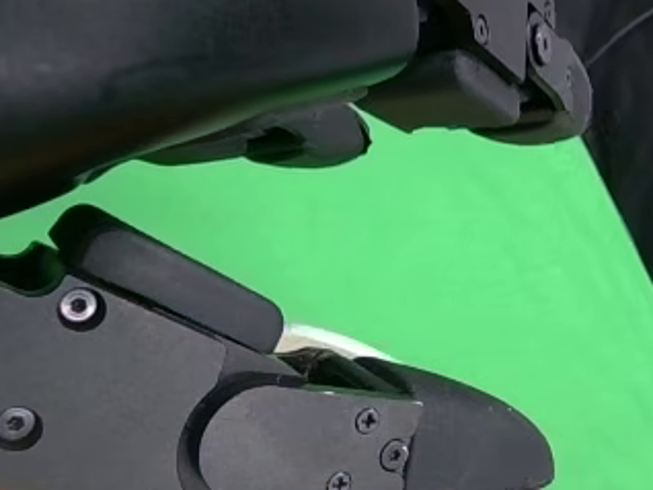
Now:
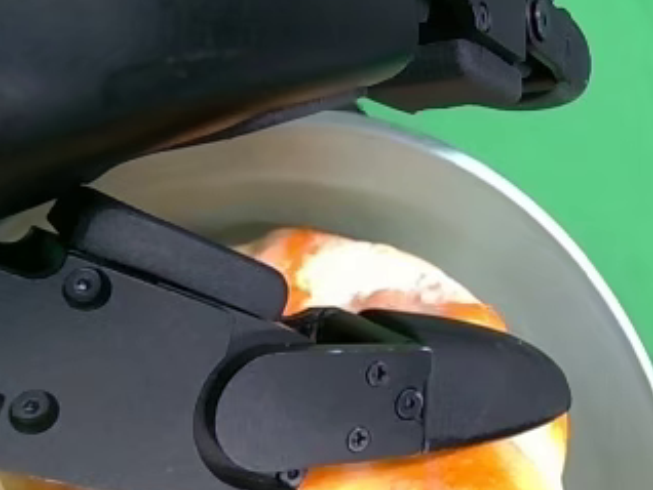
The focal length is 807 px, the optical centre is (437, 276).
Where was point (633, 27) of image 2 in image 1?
[490, 215]
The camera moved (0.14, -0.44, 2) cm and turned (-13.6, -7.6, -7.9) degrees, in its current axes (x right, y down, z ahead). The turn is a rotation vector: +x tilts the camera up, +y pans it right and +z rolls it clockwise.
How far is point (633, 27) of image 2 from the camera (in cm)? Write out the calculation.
In image 1: (490, 215)
Lens distortion: small
With the camera's turn undone = (490, 215) rotated by (13.6, 7.6, 7.9) degrees = (627, 29)
Shift in x = 627 − 633 = -6 px, too small to triangulate
Estimated depth ≈ 40.5 cm
